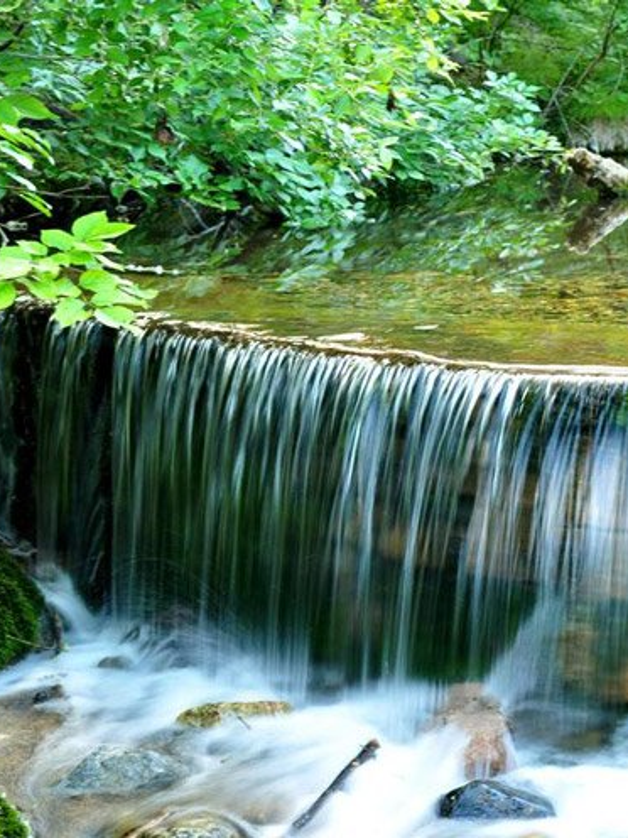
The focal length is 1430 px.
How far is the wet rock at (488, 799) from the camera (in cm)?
467.2
